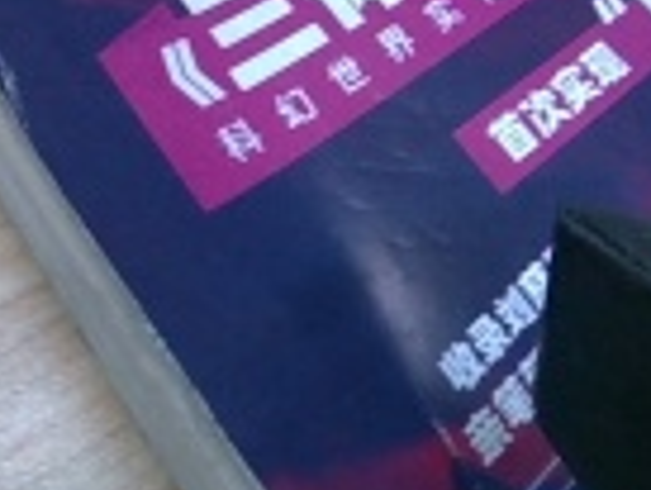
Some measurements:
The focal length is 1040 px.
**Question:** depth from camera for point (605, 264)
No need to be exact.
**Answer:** 9 centimetres

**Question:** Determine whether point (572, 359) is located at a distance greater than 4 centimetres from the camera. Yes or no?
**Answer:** yes

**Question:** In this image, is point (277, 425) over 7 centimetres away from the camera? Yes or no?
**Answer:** yes

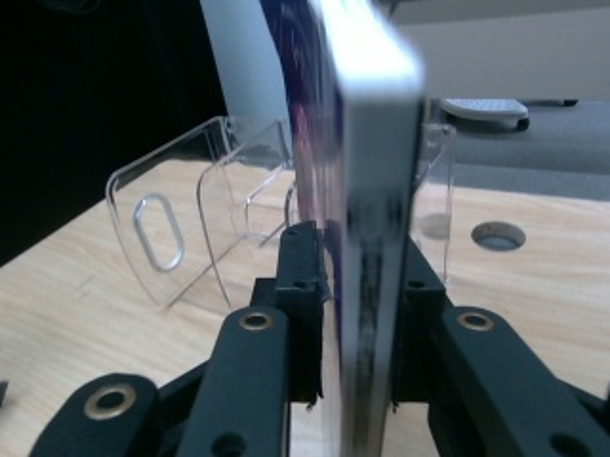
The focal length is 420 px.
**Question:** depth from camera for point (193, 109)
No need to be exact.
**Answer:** 174 centimetres

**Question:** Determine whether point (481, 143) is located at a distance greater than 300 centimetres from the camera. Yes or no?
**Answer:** no

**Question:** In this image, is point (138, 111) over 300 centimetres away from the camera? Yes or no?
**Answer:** no

